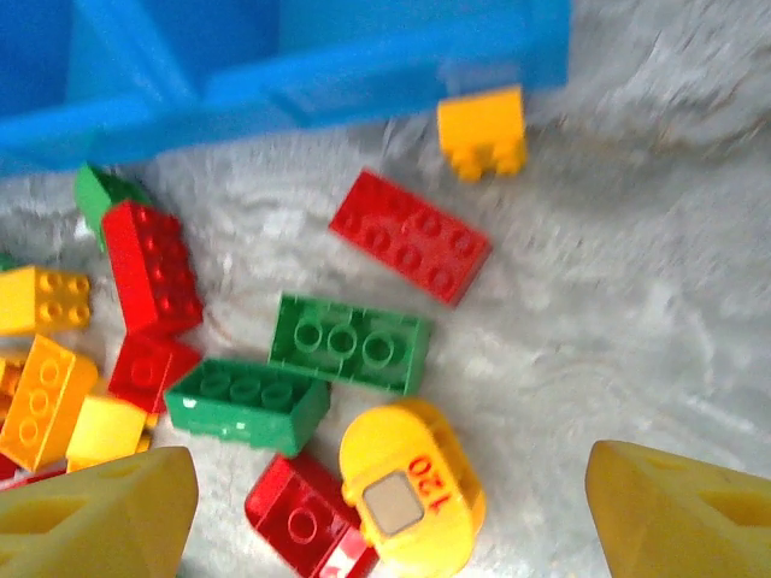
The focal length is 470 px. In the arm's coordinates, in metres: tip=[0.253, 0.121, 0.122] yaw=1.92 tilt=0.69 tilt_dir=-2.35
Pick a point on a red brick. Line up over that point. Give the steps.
Red brick: at (410, 235)
Going straight down, the gripper lands at: (478, 416)
Offset right in the picture ≈ -0.022 m
Offset up in the picture ≈ 0.075 m
Picture right, in the arm's axes = (cos(yaw), sin(yaw)) = (cos(1.92), sin(1.92)) = (-0.342, 0.940)
Picture up, in the arm's axes = (-sin(yaw), cos(yaw)) = (-0.940, -0.342)
Move = offset right * picture right + offset up * picture up = -0.022 * (-0.342, 0.940) + 0.075 * (-0.940, -0.342) = (-0.063, -0.046) m
Target = tip + move = (0.253, 0.121) + (-0.063, -0.046) = (0.190, 0.075) m
Length of the move = sqrt((-0.063)^2 + (-0.046)^2) = 0.078 m
Lined up before the move (within 0.02 m)? 0.078 >= 0.02, so no
